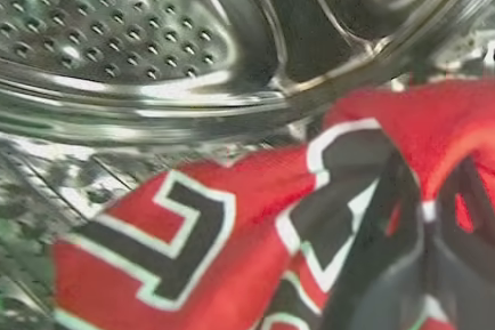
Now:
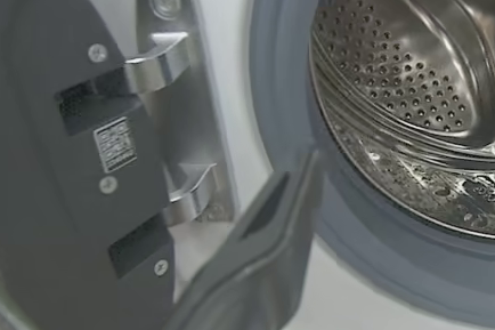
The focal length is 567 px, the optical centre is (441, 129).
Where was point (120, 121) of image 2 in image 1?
out of view
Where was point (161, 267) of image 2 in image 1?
out of view
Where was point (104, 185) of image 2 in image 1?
out of view
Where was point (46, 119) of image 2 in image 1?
out of view
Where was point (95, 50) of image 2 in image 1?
out of view
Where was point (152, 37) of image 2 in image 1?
out of view
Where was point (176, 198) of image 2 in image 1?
out of view
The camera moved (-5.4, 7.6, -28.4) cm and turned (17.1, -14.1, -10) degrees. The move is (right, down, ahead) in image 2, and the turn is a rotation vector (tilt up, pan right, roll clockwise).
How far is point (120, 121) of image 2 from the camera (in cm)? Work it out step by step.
Match in image 1: out of view, so can't triangulate
Depth ≈ 25.2 cm
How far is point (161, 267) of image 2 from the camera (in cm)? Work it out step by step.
Match in image 1: out of view, so can't triangulate
Depth ≈ 28.7 cm
